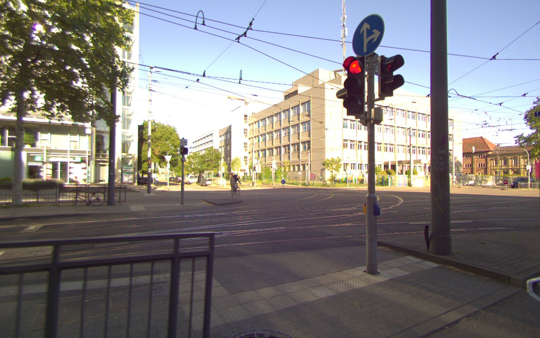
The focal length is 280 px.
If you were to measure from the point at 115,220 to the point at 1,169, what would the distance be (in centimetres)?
3222

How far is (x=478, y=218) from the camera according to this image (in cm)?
975

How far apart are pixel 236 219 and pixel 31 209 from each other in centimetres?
832

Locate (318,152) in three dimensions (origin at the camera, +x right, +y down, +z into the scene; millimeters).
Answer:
(10527, -4024, 62797)

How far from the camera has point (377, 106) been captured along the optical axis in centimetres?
414

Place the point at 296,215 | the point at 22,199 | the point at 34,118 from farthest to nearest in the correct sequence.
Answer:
the point at 34,118 → the point at 22,199 → the point at 296,215

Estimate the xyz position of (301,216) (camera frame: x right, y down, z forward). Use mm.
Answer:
(1041, 1553, 9836)

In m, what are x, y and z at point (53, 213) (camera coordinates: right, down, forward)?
(-7.93, 1.49, 10.04)

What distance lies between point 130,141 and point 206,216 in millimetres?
36969

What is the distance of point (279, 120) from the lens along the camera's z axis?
7781 centimetres

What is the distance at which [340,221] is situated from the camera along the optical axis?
8852mm

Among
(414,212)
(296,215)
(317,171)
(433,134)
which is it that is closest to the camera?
(433,134)

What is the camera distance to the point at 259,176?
7789cm

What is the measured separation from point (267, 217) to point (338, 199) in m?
8.76

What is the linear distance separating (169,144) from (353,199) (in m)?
35.8

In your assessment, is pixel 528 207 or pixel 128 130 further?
pixel 128 130

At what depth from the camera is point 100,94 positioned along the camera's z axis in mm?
11931

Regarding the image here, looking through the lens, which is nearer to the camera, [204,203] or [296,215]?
[296,215]

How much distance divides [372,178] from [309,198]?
548 inches

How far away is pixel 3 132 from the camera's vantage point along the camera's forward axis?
1216 inches

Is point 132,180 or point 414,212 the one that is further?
point 132,180

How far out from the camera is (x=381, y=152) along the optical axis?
59.9 meters

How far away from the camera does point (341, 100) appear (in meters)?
4.04
